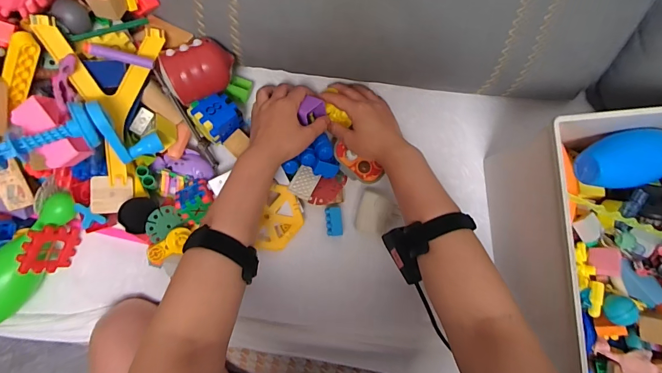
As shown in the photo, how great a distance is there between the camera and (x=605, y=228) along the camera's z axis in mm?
463

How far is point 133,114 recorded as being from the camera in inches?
18.10

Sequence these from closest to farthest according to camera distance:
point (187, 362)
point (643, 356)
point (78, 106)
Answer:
point (187, 362) < point (78, 106) < point (643, 356)

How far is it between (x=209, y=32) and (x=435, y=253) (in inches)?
14.45

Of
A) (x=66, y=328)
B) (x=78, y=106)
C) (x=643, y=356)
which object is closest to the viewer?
(x=78, y=106)

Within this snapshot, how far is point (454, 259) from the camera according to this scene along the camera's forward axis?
381mm

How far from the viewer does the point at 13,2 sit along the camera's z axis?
0.38 m

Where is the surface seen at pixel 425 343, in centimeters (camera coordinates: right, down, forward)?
(13.1, 21.7, 51.7)

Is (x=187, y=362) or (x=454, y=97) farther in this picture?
(x=454, y=97)

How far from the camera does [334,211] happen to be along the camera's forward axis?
51.6 centimetres

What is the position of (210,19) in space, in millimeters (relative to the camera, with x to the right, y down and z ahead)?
(-140, -194, 442)

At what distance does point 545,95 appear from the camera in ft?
1.79

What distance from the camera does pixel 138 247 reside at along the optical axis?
1.650ft

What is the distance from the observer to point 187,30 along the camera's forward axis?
18.17 inches

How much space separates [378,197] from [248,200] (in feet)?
0.63

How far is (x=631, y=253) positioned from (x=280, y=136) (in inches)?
17.48

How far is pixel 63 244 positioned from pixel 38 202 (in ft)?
0.20

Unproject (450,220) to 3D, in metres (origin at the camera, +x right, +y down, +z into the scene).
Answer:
(0.131, 0.037, 0.413)

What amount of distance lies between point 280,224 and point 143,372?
0.25 meters

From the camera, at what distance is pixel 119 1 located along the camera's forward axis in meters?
0.42

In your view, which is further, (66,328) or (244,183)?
(66,328)

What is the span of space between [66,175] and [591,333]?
67.4 cm
